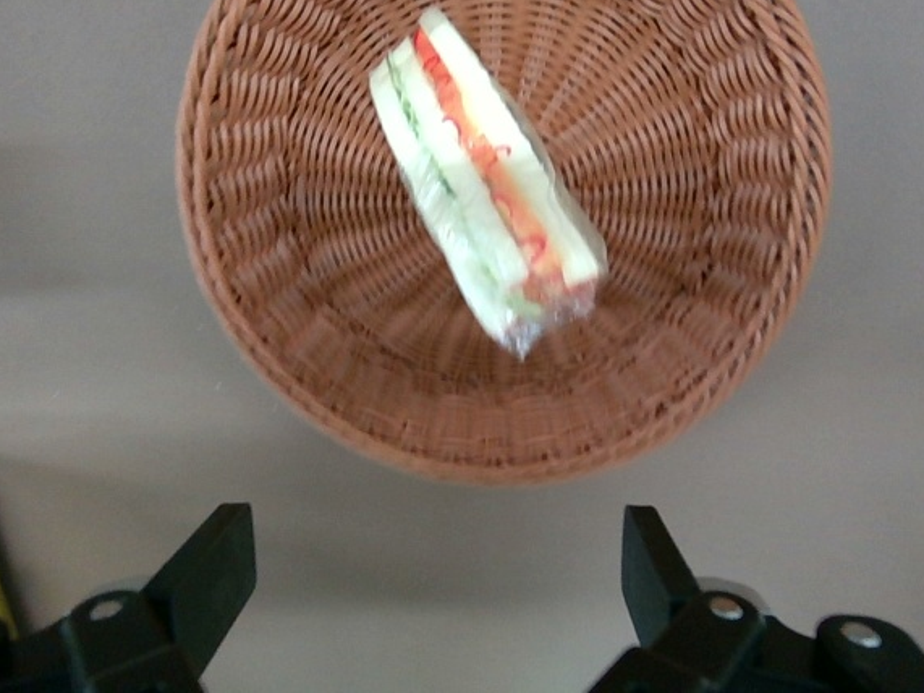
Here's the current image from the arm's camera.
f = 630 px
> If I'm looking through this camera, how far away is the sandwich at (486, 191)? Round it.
The camera is 23 centimetres from the sandwich at (486, 191).
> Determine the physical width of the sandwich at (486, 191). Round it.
Just about 5 centimetres.
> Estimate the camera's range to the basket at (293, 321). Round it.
About 33 centimetres.
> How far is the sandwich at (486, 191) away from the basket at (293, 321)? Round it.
~15 centimetres
